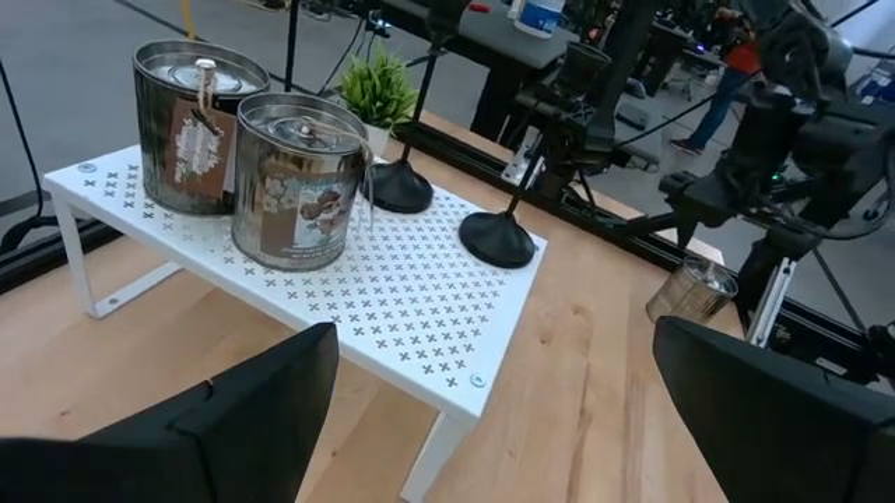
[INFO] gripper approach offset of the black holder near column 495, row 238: 27 centimetres
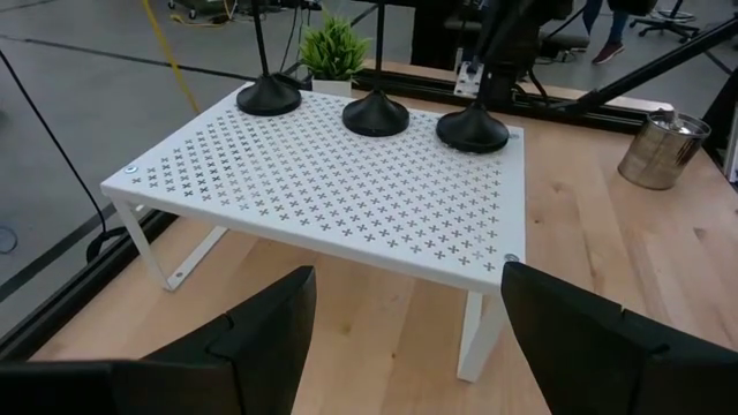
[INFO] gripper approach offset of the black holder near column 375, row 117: 27 centimetres
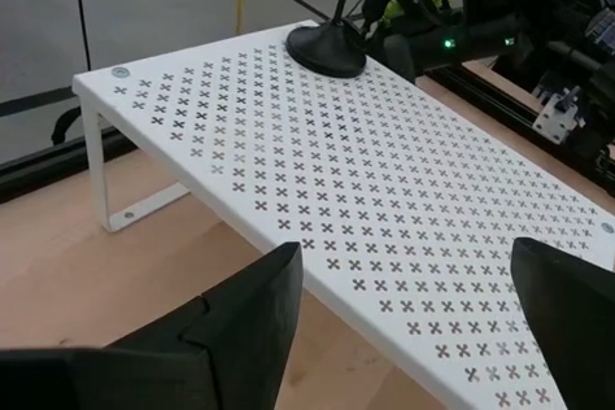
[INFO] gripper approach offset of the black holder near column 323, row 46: 25 centimetres
